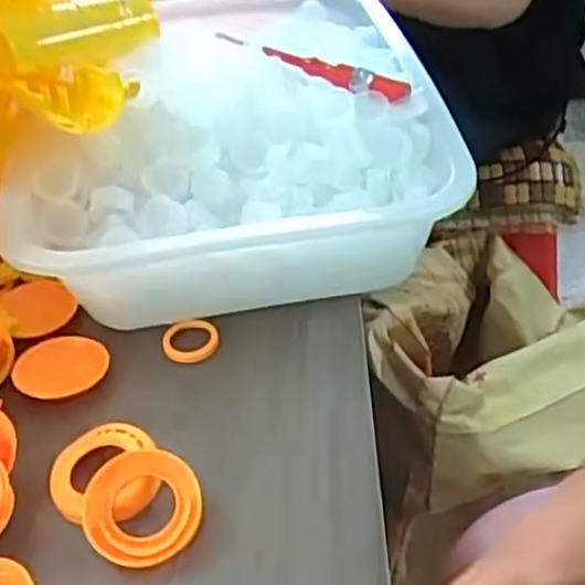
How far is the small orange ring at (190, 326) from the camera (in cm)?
53.9
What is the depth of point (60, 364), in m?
0.499
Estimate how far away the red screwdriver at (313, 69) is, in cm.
59.8
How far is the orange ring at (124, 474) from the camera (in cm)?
42.7
